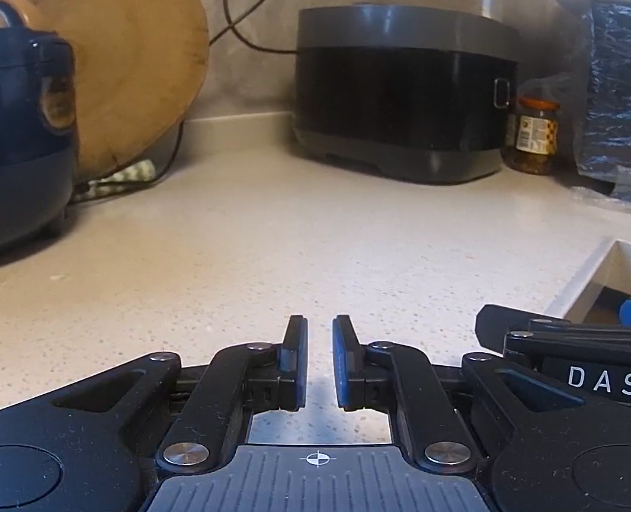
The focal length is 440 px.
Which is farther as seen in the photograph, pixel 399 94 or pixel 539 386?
pixel 399 94

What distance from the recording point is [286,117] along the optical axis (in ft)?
2.57

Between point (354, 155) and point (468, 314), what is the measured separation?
358mm

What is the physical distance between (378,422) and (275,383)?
11.3 cm

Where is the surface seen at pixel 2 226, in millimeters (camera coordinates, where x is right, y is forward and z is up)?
(-236, 271, 17)

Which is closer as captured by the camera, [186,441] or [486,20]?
[186,441]

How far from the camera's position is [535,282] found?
0.32m

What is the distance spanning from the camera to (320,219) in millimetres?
446

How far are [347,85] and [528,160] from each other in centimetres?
31.1

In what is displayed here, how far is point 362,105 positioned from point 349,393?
1.659ft

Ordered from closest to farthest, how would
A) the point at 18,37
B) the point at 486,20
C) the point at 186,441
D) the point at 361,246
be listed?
the point at 186,441, the point at 18,37, the point at 361,246, the point at 486,20

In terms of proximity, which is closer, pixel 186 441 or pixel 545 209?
pixel 186 441

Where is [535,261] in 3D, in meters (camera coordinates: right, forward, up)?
(0.194, 0.355, -0.008)

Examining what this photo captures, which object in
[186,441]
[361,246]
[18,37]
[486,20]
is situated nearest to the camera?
[186,441]

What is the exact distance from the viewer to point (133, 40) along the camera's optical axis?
47.0cm

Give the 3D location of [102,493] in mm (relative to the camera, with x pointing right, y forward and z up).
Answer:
(-30, 50, -34)

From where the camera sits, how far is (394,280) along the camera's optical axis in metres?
0.33

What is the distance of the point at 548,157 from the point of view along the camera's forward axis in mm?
609

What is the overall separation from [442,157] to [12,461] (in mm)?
543

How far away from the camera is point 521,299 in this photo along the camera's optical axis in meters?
0.30

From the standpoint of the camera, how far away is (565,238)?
1.301ft

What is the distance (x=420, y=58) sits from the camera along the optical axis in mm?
481

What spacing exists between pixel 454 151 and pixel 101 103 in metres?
0.44
